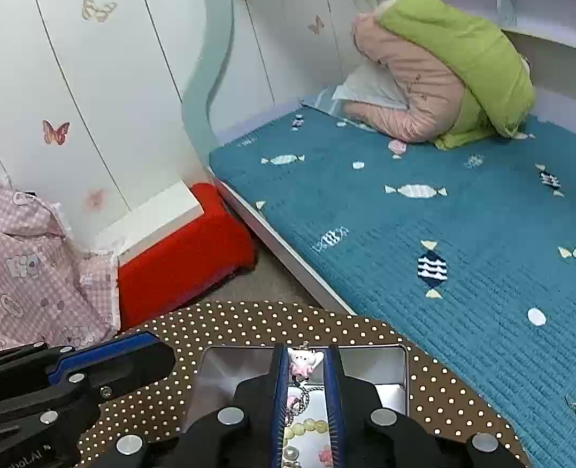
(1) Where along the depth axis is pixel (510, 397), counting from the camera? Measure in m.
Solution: 0.395
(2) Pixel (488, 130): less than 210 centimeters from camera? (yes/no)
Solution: yes
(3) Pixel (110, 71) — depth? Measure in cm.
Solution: 104.9
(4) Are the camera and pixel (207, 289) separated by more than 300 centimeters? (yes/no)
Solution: no
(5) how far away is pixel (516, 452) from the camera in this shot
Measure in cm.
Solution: 15.3
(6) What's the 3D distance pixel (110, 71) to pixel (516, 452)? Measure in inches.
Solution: 58.3
